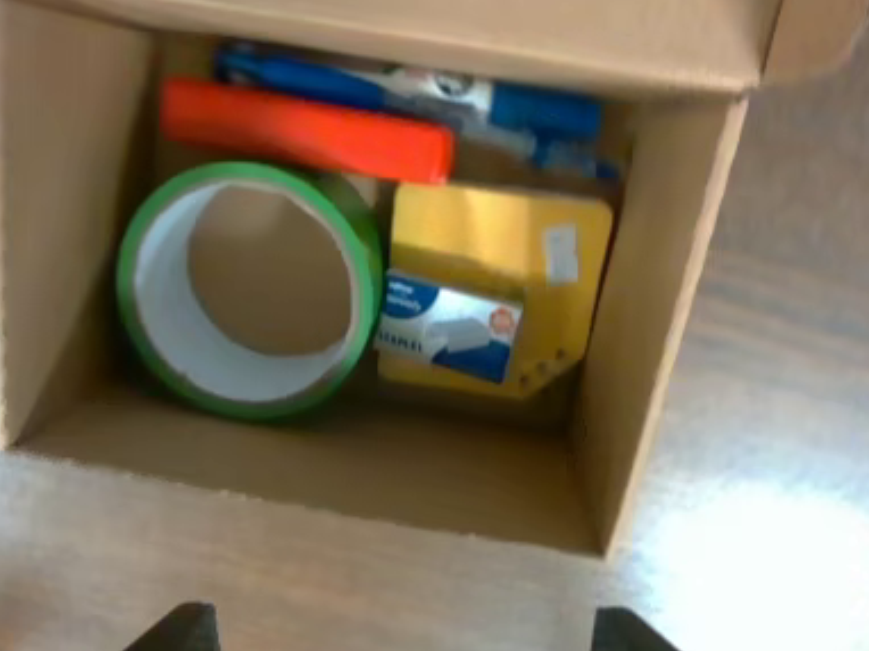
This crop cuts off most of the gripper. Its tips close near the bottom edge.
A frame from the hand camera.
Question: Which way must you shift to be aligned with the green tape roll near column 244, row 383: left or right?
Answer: left

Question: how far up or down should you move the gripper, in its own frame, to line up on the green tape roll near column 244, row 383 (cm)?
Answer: down: 5.1 cm

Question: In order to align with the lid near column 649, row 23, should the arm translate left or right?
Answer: right

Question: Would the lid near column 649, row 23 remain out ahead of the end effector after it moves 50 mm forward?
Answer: yes

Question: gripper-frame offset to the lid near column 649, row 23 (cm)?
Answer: right: 5.5 cm, up: 7.3 cm and forward: 11.7 cm

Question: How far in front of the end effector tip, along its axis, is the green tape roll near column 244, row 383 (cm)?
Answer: about 17.9 cm

